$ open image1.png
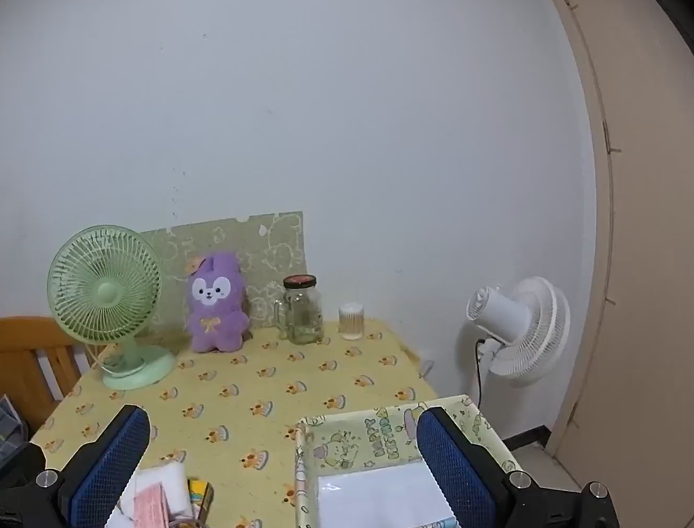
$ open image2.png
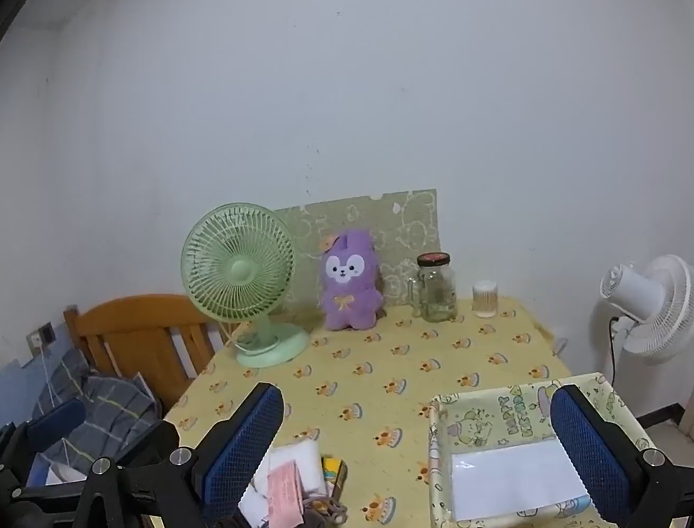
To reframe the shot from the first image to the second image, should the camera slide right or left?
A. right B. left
B.
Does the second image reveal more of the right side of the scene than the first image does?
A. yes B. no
B.
